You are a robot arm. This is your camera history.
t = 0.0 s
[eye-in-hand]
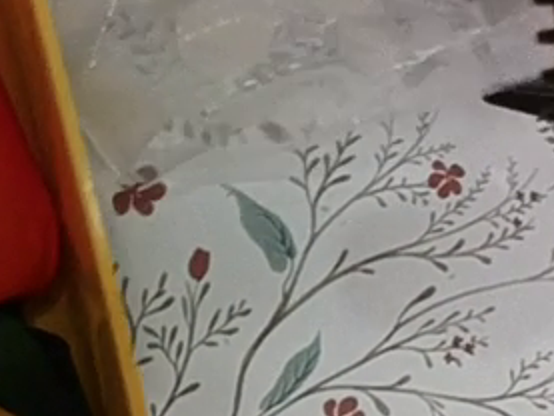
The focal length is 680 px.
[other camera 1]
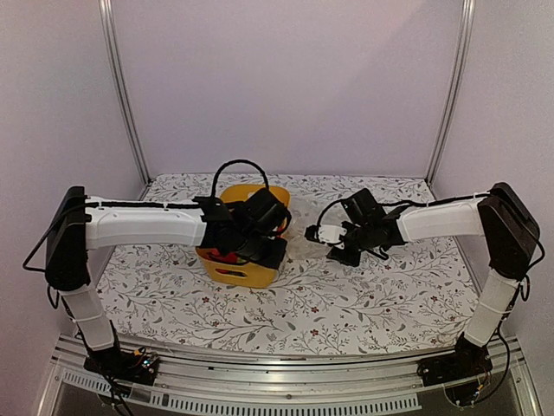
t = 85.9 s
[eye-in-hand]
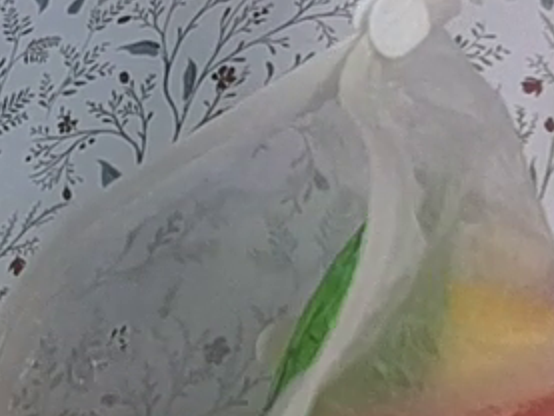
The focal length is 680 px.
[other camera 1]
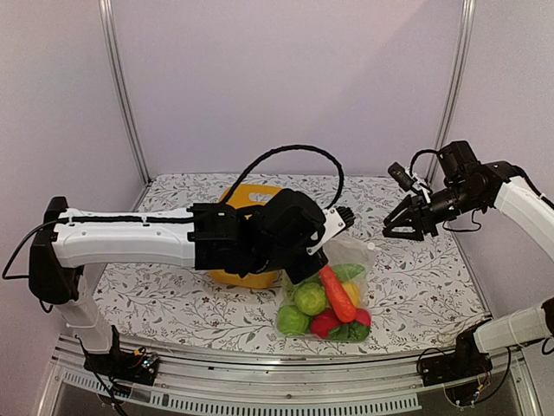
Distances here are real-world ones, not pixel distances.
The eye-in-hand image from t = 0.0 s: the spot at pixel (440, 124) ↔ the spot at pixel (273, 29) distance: 2.6 in
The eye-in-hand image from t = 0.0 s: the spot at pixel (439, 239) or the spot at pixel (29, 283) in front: the spot at pixel (29, 283)
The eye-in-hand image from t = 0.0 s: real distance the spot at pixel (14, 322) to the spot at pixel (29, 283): 0.4 in
